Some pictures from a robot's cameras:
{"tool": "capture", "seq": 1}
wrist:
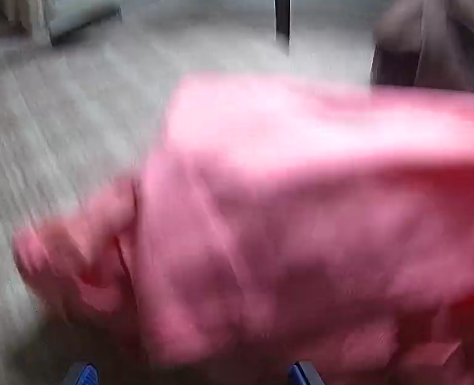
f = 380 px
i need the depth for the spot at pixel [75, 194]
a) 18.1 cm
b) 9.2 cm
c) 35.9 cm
a
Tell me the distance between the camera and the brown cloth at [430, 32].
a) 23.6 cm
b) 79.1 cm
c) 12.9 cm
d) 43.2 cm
a
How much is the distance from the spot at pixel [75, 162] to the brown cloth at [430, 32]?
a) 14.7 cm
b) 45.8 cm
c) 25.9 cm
c
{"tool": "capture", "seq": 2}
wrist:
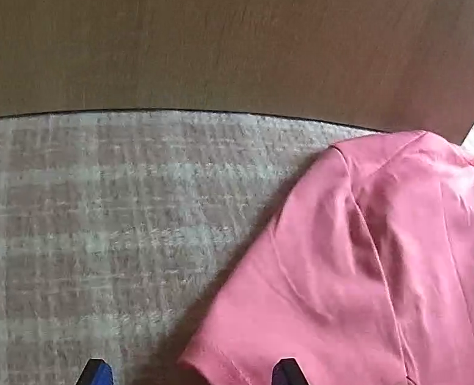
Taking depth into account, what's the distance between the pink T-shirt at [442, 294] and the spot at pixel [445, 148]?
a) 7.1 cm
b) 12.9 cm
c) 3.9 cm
b
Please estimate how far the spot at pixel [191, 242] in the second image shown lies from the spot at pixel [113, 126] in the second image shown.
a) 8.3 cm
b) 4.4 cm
a
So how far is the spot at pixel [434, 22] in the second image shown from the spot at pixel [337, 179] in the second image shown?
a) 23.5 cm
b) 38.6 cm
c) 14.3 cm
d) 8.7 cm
c
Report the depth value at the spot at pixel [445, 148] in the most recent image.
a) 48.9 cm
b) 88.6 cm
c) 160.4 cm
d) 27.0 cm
d
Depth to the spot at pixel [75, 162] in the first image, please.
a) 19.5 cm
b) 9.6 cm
a
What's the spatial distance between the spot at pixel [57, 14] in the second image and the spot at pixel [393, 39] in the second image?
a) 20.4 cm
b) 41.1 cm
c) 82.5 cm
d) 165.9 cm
a
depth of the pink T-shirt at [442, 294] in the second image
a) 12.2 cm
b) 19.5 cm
b
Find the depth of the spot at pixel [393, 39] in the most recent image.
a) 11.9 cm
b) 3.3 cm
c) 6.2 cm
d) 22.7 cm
d
